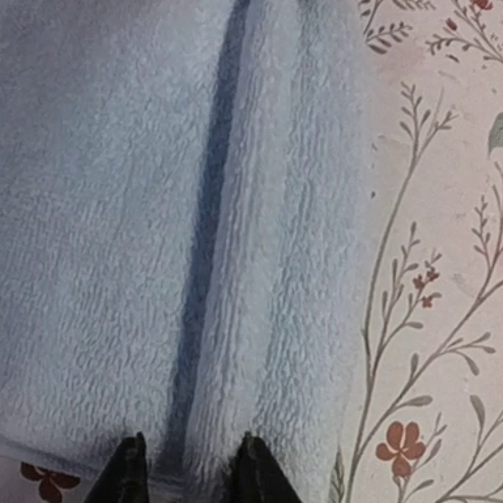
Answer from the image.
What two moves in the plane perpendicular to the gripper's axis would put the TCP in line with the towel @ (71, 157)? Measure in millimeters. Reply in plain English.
To line the gripper up with the towel @ (71, 157) in its own frame, it should move 33 mm left and 54 mm up.

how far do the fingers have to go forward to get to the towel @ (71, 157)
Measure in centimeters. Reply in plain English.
In the gripper's forward direction, the gap from the tips to the towel @ (71, 157) measures 5.3 cm.

